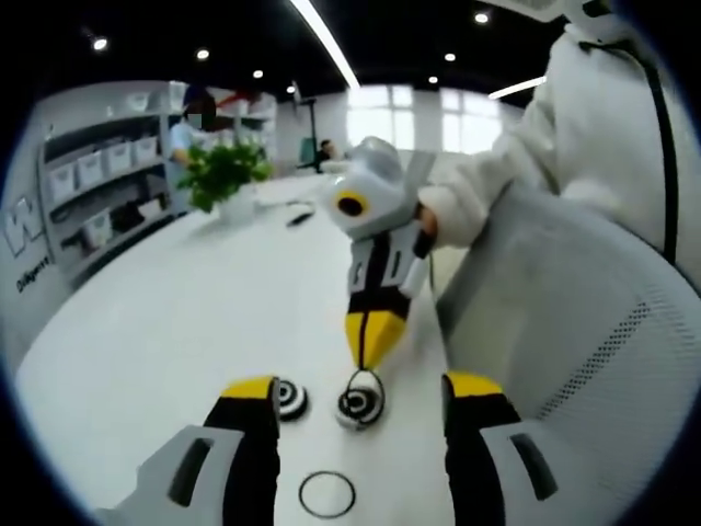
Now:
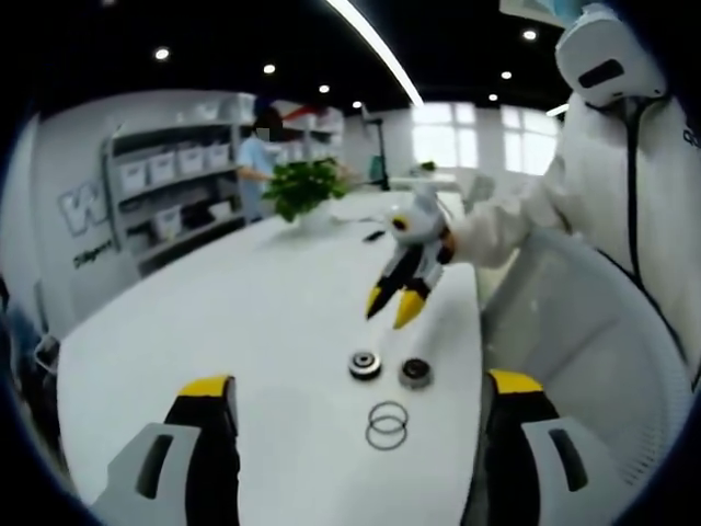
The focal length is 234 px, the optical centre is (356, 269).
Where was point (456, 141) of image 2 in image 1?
[392, 124]
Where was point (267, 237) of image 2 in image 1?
[188, 232]
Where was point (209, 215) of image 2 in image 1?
[139, 215]
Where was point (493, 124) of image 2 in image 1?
[432, 106]
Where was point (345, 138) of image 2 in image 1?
[277, 124]
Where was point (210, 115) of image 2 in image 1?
[140, 107]
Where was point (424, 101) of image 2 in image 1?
[361, 84]
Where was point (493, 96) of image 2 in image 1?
[433, 79]
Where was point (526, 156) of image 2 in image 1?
[465, 137]
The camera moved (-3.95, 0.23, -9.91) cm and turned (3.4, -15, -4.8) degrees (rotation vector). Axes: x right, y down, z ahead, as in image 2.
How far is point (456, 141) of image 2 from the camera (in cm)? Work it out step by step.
In image 1: (392, 124)
Lens distortion: too large to triangulate
Depth by eye ≈ 400.7 cm
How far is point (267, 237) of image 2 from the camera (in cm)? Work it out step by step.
In image 1: (188, 232)
Lens distortion: too large to triangulate
Depth by eye ≈ 99.3 cm
